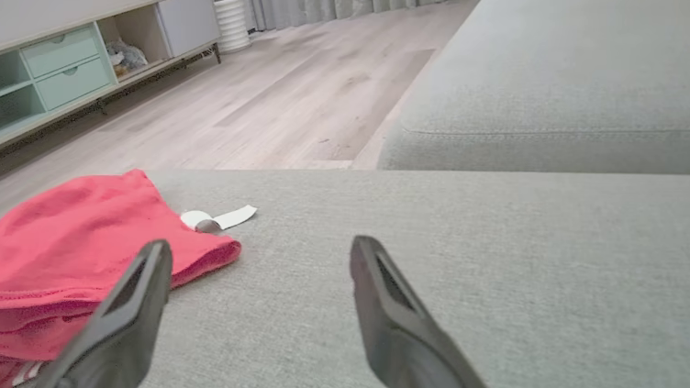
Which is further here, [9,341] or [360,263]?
[9,341]

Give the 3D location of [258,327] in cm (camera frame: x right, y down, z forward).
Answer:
(-4.6, 7.2, 23.6)

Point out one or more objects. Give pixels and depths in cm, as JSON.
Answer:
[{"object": "TV stand", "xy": [33, 78], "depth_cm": 177.8}, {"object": "garment", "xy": [61, 263], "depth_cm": 25.5}]

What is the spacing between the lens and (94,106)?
243.1 centimetres

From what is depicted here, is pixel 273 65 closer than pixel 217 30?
Yes

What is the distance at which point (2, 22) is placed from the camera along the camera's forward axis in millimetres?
1917

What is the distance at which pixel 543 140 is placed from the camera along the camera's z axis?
20.73 inches

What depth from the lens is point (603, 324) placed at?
0.704ft

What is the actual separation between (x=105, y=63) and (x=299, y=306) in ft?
7.650

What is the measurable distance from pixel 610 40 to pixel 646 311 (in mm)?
534

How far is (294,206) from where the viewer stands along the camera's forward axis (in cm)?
36.0

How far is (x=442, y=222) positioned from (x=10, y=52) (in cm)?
213.3

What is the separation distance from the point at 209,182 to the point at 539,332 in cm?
32.8

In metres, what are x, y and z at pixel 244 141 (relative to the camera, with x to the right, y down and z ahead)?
(-0.359, -0.189, 1.601)

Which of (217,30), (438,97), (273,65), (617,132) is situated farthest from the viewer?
(217,30)

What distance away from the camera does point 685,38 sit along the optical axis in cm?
61.7

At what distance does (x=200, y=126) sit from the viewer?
73.04 inches

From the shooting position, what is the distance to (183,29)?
103.15 inches
